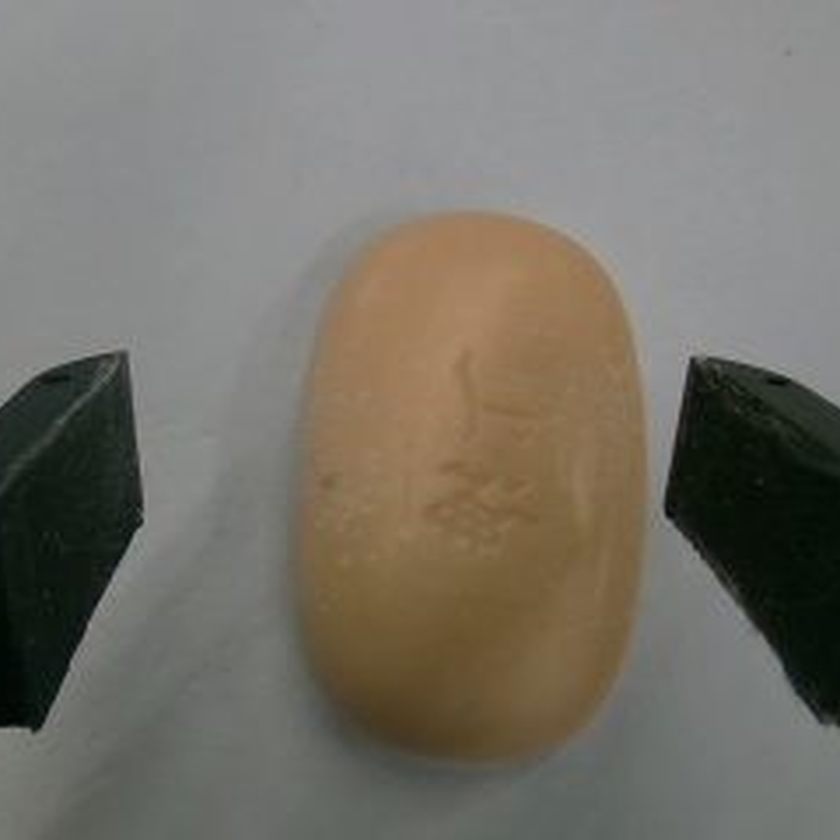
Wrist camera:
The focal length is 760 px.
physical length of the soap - 9 cm.
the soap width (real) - 6 cm.
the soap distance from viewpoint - 12 cm.
